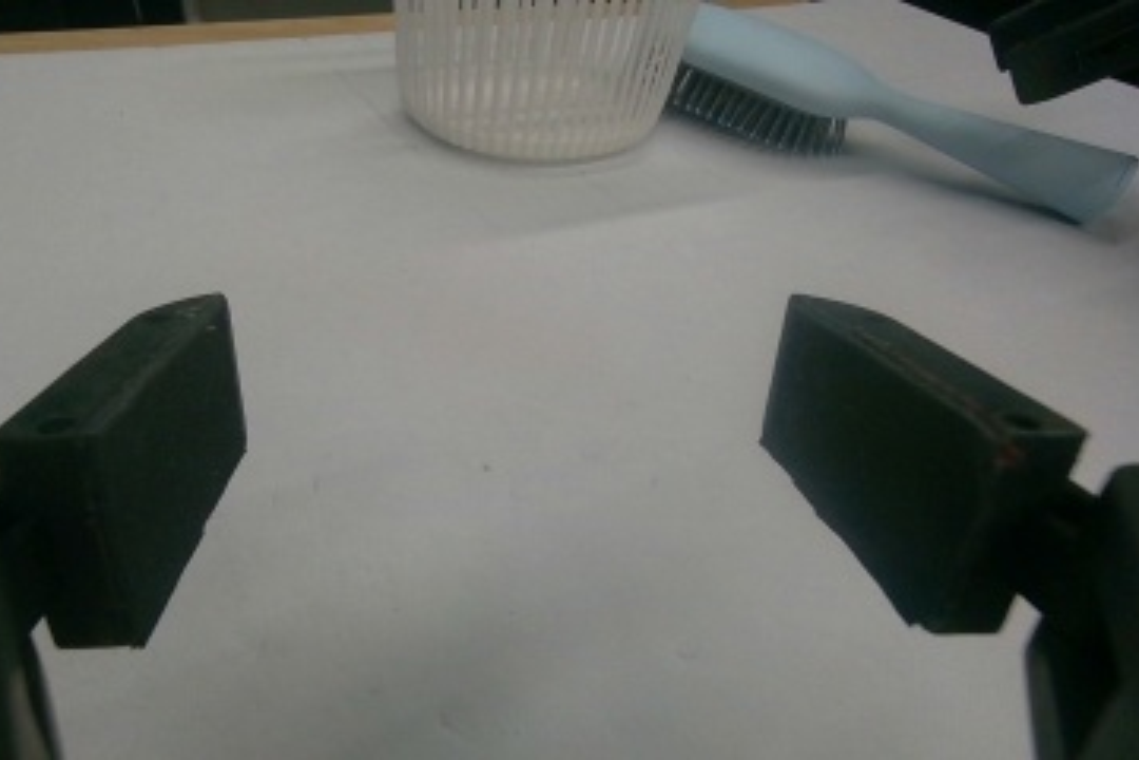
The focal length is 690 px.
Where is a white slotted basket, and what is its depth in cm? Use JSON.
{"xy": [533, 77], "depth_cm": 27.0}
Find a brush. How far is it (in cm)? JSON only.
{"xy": [767, 83], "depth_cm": 31.7}
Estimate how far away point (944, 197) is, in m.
0.326
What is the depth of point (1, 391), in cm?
17.0
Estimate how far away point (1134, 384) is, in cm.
23.1
